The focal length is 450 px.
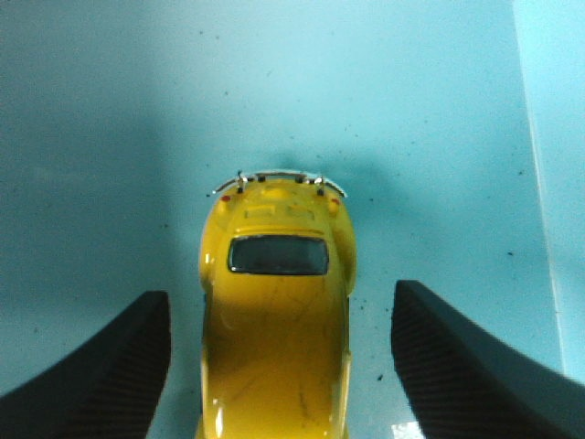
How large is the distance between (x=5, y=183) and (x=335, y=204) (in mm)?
117

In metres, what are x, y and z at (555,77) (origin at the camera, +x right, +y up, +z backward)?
(0.083, 0.039, -0.143)

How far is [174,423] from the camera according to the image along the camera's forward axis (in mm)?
163

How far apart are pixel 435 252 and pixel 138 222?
0.109 meters

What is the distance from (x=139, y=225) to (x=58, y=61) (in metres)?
0.065

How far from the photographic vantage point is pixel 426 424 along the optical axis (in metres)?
0.094

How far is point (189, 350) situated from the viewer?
0.163 metres

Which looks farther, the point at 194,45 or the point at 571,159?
the point at 194,45

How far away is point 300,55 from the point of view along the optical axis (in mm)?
164

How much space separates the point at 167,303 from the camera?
113mm

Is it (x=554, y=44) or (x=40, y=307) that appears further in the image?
(x=40, y=307)

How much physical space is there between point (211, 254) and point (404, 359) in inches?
2.39

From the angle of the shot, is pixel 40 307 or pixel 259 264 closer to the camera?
pixel 259 264

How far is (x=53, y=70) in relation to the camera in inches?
6.34

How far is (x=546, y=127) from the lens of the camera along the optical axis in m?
0.151

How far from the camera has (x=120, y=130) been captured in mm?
162

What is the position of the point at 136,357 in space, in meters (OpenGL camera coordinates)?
(-0.031, -0.031, -0.090)

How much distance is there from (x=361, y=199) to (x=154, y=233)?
3.00 inches

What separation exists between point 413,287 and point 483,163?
0.080m

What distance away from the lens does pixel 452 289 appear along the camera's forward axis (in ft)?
0.543

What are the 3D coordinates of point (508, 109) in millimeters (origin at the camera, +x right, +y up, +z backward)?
(78, 32, -163)
